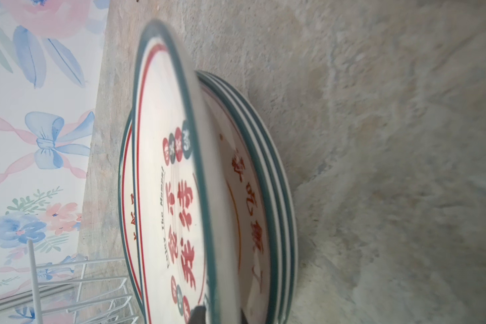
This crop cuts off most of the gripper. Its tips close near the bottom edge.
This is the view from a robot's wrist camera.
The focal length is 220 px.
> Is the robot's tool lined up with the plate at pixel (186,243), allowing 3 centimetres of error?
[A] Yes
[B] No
[A] Yes
